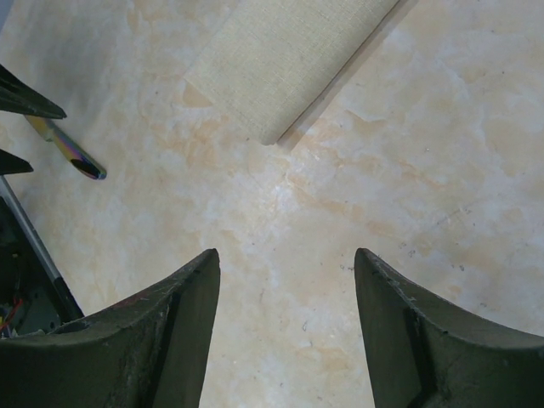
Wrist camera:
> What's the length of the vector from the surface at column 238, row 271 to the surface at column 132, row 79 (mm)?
209
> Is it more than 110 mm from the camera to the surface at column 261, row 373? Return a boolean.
true
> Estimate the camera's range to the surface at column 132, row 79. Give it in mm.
349
